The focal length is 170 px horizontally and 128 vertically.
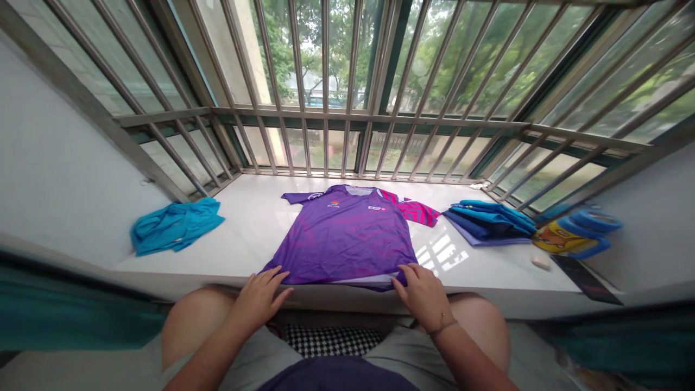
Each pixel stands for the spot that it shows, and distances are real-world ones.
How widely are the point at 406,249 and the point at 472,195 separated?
2.140 feet

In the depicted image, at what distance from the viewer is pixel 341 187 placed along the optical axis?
2.933 feet

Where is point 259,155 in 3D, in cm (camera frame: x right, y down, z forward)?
(-112.4, -63.0, 228.7)

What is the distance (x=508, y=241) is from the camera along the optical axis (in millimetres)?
634

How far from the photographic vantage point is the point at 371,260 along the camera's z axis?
1.780 feet

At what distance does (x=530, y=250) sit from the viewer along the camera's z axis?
24.02 inches

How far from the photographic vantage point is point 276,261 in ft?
1.71

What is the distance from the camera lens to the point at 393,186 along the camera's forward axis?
967mm

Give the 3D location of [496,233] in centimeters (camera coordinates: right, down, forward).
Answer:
(54.1, 20.1, 59.1)

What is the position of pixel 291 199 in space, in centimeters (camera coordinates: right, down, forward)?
(-24.2, 5.8, 80.0)

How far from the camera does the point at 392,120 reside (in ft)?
2.48

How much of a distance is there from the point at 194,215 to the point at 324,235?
513 mm

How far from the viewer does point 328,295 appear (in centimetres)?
69.4

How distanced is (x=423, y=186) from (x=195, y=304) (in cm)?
108.8

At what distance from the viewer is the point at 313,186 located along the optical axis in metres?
1.03

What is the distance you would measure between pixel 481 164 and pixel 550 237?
22.42 inches
